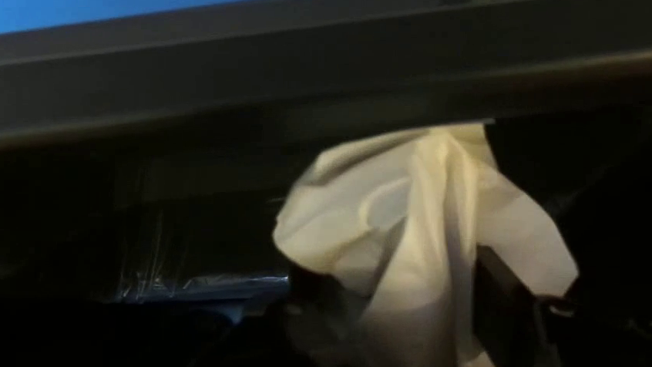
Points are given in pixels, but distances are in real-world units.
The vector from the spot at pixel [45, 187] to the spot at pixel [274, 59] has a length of 340 millimeters.
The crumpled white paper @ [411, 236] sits 143 millimeters from the camera.
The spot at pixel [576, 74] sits 103 millimeters from the camera.
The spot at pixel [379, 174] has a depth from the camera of 147 millimeters.
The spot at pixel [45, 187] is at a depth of 390 millimeters.
